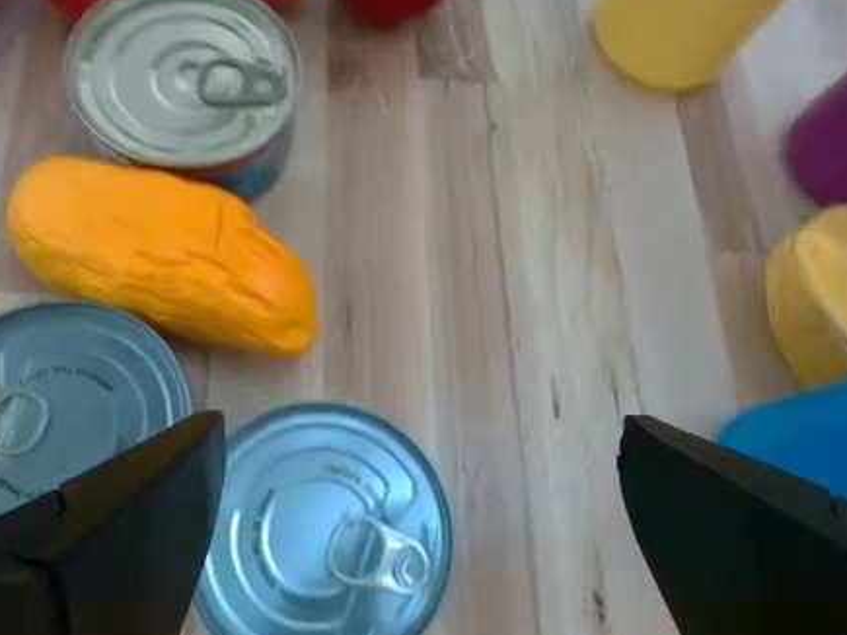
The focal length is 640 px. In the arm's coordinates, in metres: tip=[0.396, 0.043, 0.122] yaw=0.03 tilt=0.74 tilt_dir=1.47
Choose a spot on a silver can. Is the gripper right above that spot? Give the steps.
Silver can: pixel (322, 540)
Going straight down, the gripper lands at: (356, 504)
Offset right in the picture ≈ -0.010 m
Offset up in the picture ≈ -0.011 m
Picture right, in the arm's axes = (cos(yaw), sin(yaw)) = (cos(0.03), sin(0.03)) = (1.000, 0.030)
Picture up, in the arm's axes = (-sin(yaw), cos(yaw)) = (-0.030, 1.000)
Move = offset right × picture right + offset up × picture up = -0.010 × (1.000, 0.030) + (-0.011) × (-0.030, 1.000) = (-0.010, -0.011) m
Goal = tip + move = (0.396, 0.043) + (-0.010, -0.011) = (0.386, 0.032) m
Distance to move = √((-0.010)² + (-0.011)²) = 0.015 m
Lined up (within 0.02 m)? 0.015 < 0.02, so yes
